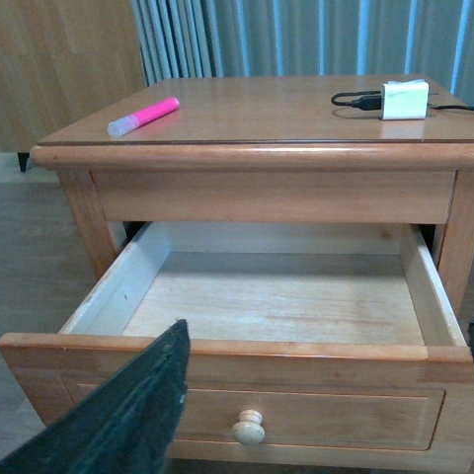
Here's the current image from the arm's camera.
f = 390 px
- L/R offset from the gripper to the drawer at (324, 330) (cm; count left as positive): -2.8
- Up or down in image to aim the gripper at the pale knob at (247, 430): down
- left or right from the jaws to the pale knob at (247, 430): left
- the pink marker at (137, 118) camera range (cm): 42.9
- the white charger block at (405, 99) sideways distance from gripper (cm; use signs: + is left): -11.4
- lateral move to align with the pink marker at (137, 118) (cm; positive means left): 17.7
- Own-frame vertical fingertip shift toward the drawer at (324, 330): down
